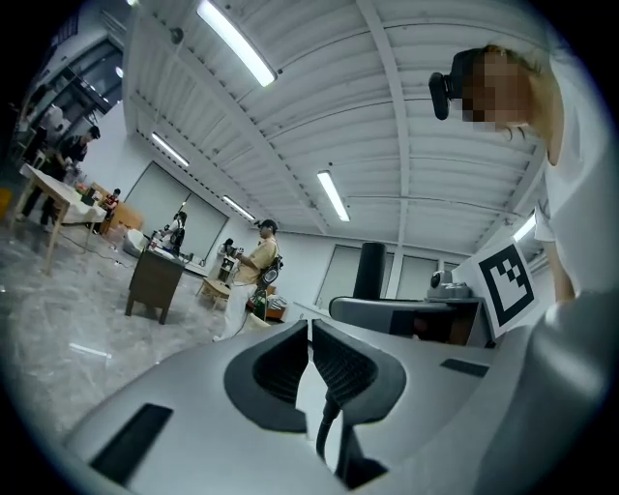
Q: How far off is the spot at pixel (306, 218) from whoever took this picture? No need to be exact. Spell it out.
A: four hundred seven centimetres
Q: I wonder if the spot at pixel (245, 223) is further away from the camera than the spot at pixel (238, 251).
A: yes
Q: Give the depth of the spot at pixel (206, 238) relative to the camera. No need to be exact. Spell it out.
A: four hundred fifty-three centimetres
